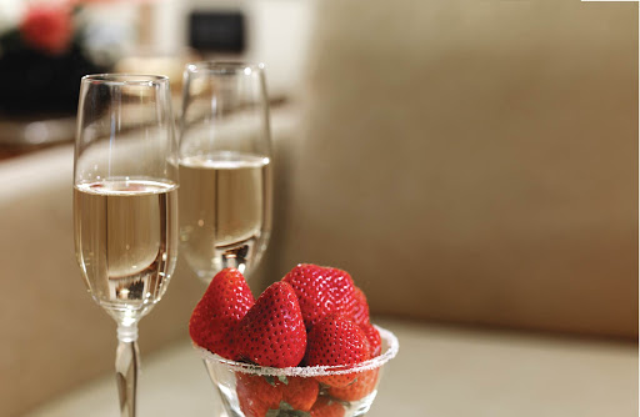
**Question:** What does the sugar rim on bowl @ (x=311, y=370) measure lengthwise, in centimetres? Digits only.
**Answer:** 10.0

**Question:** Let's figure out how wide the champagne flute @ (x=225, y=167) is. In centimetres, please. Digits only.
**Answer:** 5.6

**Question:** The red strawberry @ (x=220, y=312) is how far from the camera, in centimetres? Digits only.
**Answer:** 73.5

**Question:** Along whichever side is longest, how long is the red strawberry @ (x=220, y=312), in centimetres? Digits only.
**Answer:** 4.4

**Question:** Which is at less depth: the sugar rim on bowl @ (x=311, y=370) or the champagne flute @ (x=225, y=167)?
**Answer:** sugar rim on bowl

